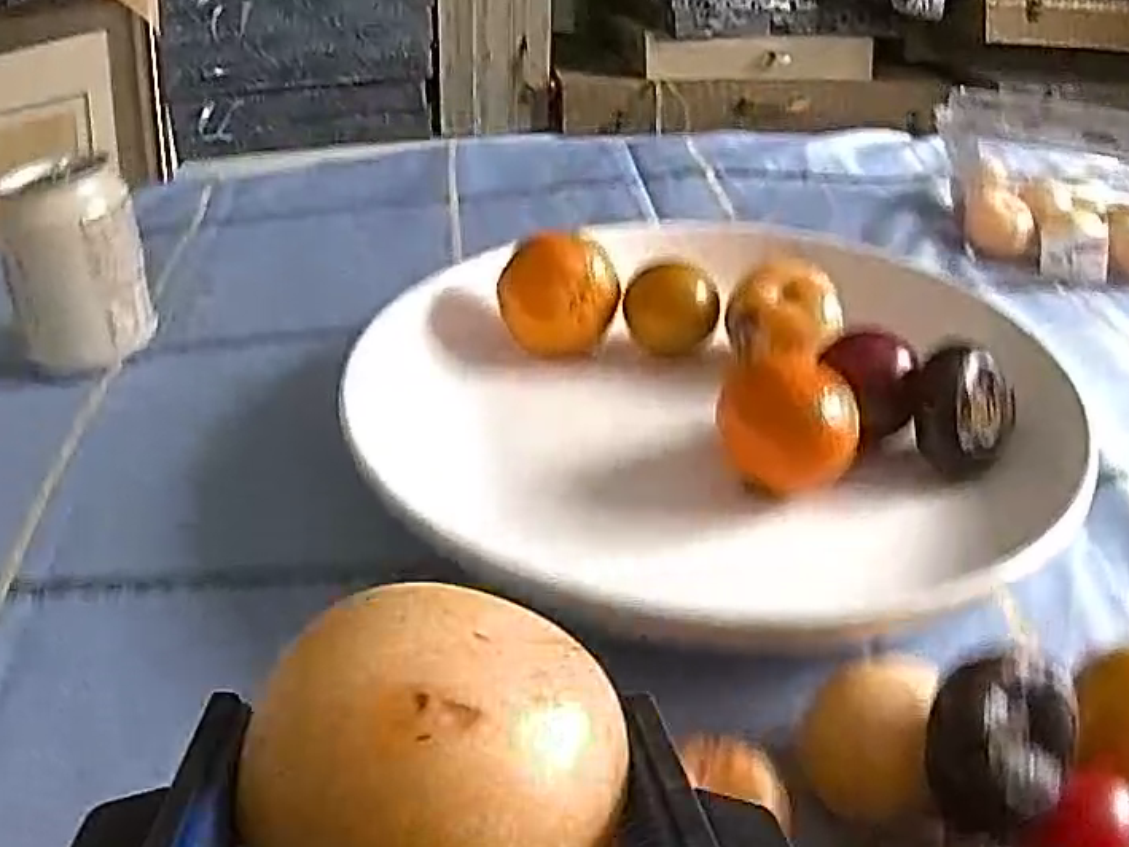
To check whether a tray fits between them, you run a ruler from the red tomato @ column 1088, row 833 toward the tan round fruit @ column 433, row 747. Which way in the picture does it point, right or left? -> left
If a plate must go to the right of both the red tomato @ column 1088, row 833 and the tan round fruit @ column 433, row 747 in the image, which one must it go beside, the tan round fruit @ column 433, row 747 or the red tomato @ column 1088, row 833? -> the red tomato
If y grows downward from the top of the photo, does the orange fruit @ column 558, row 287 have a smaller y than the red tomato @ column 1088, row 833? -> yes
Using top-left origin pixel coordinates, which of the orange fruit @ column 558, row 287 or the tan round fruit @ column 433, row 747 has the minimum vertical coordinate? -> the orange fruit
